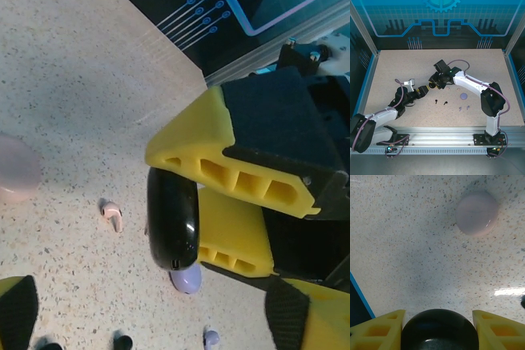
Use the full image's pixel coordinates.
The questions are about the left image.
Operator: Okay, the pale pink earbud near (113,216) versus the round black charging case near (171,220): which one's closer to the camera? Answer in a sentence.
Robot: Between the pale pink earbud near (113,216) and the round black charging case near (171,220), the lens is nearest to the round black charging case.
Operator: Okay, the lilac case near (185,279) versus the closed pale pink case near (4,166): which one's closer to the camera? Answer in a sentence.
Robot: Between the lilac case near (185,279) and the closed pale pink case near (4,166), the lens is nearest to the closed pale pink case.
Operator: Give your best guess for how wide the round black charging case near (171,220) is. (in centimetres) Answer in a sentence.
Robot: The round black charging case near (171,220) has a width of 2.0 cm.
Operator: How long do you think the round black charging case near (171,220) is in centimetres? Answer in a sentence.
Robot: The true length of the round black charging case near (171,220), not its pixel size, is 3.9 cm.
